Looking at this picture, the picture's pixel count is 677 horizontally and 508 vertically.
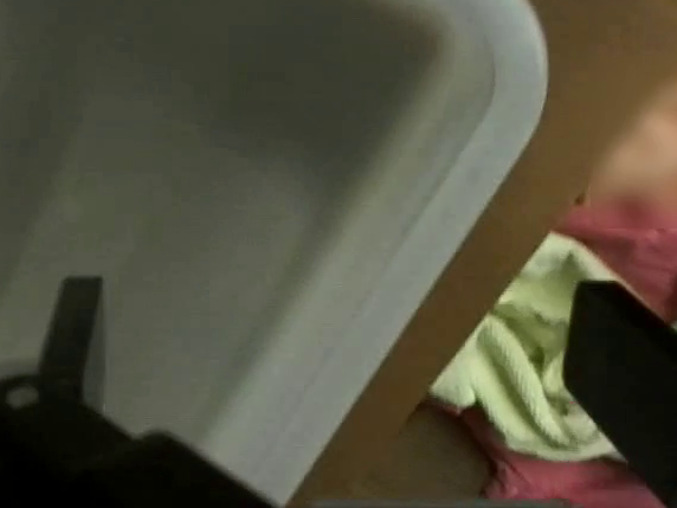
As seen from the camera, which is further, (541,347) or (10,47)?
(541,347)

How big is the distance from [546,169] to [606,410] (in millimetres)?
206

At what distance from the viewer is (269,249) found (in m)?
0.38

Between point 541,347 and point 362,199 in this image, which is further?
point 541,347

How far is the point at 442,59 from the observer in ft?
1.11

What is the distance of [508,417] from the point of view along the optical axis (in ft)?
2.09

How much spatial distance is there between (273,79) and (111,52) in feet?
0.24

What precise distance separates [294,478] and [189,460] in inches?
8.62

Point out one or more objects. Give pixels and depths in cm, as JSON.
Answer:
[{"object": "box", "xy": [173, 149], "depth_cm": 37.0}]

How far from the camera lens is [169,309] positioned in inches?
15.71

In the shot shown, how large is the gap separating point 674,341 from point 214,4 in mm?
251

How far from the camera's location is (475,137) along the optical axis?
256mm

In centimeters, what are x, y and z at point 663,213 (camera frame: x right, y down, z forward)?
(19.0, -2.6, 56.4)

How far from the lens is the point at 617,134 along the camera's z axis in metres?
0.35

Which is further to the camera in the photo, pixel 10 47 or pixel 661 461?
pixel 10 47

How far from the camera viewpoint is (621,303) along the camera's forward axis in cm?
15.6

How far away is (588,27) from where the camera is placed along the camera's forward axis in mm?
334

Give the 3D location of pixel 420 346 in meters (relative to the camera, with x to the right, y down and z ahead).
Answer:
(0.033, 0.039, 0.383)
